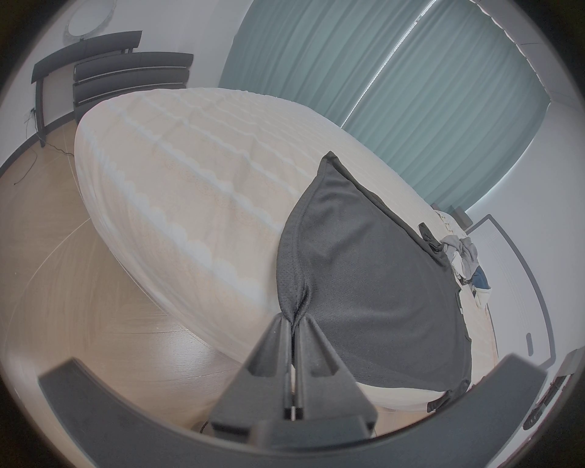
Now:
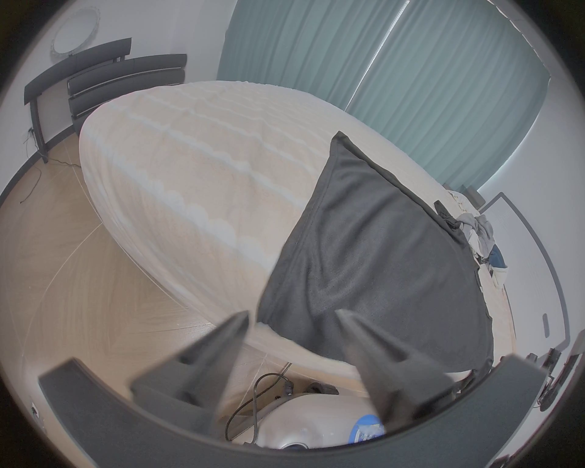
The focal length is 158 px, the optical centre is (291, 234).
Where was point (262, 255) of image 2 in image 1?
[235, 278]
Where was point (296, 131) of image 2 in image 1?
[286, 149]
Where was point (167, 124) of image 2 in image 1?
[159, 133]
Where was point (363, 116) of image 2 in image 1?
[359, 133]
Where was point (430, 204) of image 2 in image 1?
[414, 227]
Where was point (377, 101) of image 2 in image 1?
[374, 120]
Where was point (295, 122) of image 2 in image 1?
[287, 139]
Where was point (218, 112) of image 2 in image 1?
[211, 124]
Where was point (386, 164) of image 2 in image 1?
[374, 184]
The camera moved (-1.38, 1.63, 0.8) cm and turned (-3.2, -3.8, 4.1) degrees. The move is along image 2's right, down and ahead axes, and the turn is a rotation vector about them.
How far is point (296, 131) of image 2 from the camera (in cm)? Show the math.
Same point in image 1: (286, 149)
Lens distortion: too large to triangulate
Depth ≈ 28.8 cm
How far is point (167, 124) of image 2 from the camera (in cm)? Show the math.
Same point in image 1: (159, 133)
Lens distortion: too large to triangulate
Depth ≈ 16.5 cm
